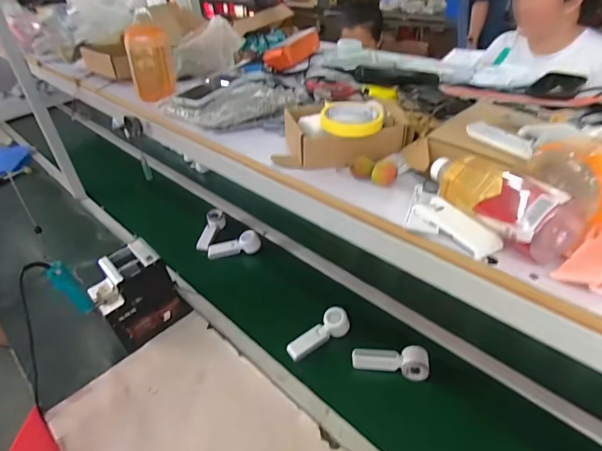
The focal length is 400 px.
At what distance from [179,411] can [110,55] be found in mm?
826

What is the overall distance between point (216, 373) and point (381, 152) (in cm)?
65.4

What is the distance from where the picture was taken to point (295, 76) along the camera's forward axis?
3.272 ft

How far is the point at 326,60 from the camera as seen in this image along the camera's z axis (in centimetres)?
100.9

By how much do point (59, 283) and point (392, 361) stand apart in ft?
2.53

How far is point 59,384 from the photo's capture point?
35.94 inches

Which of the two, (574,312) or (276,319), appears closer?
(574,312)

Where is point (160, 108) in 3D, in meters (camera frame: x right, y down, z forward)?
(-0.285, -0.237, 0.815)

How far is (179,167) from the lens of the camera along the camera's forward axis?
1694 millimetres

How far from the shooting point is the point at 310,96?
84.1 cm

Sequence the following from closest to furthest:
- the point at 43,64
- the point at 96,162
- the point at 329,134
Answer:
the point at 329,134, the point at 43,64, the point at 96,162

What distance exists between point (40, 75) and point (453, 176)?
1.36 m

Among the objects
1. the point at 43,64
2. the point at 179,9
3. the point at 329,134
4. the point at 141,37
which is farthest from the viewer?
the point at 179,9

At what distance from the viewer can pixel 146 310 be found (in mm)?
1026

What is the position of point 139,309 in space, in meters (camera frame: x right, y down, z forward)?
(-0.408, 0.213, 1.010)

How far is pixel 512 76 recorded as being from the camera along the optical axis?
833 mm

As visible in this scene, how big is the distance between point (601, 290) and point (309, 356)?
28.80 inches

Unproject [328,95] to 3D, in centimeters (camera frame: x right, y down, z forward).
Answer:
(5.5, -25.8, 79.3)

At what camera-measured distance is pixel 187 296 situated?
1112 mm

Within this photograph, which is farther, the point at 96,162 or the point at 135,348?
the point at 96,162

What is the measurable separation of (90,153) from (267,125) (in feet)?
3.75

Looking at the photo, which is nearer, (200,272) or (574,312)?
(574,312)

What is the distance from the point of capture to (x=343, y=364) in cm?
99.7
